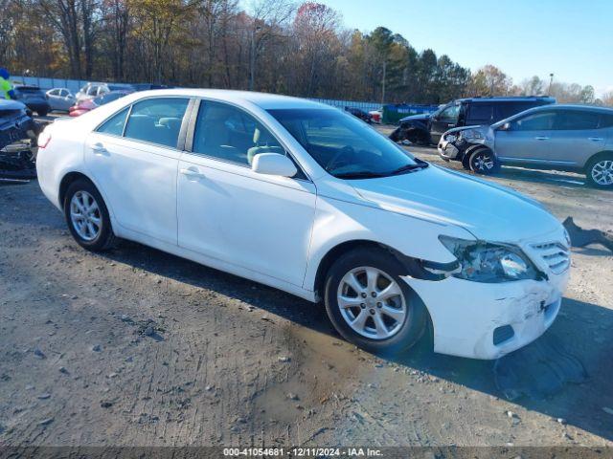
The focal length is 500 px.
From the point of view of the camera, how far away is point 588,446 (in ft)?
8.80

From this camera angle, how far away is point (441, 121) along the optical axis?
17.6 m

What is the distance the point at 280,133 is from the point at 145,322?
1.75 m

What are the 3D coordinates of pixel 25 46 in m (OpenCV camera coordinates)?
(-29.51, -19.26, 52.41)

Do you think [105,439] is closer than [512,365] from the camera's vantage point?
Yes

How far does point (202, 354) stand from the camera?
11.0ft

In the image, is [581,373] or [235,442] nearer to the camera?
[235,442]

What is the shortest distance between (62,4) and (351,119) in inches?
2217

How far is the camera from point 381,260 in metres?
3.22

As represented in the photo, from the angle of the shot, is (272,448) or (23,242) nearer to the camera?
(272,448)

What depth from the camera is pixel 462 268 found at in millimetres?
3025

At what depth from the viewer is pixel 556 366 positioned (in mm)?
3400

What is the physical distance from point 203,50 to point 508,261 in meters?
61.7

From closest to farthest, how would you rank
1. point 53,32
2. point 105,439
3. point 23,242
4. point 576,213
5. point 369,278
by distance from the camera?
point 105,439
point 369,278
point 23,242
point 576,213
point 53,32

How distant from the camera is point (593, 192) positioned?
10.6 m

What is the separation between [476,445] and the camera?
8.68 feet

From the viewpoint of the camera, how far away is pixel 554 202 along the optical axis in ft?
30.3

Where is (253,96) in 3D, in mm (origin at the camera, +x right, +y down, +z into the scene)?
(-472, -1187, 4434)

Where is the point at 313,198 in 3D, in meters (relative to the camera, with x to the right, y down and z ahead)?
(0.05, -0.22, 3.51)

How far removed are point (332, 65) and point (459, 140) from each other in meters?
59.8

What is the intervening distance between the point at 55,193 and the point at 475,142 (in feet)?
33.1

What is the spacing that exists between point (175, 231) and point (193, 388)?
5.40ft

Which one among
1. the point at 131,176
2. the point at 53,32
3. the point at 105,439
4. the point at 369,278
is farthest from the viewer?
the point at 53,32
